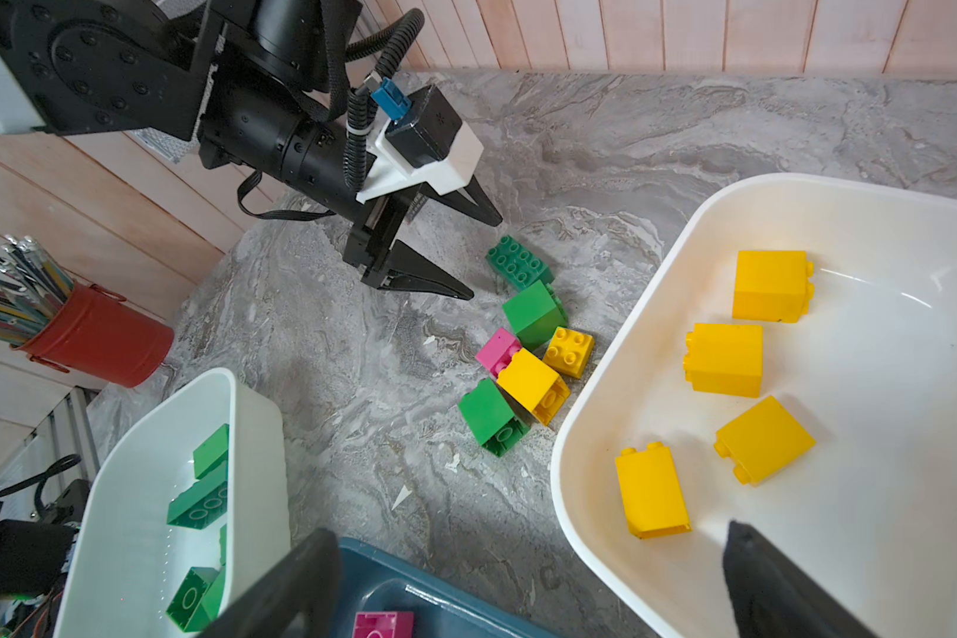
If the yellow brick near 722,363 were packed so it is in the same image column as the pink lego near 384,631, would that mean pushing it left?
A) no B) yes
B
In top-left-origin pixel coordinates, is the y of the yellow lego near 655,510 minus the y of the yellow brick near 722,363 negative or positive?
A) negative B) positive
B
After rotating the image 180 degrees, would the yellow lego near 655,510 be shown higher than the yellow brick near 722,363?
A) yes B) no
A
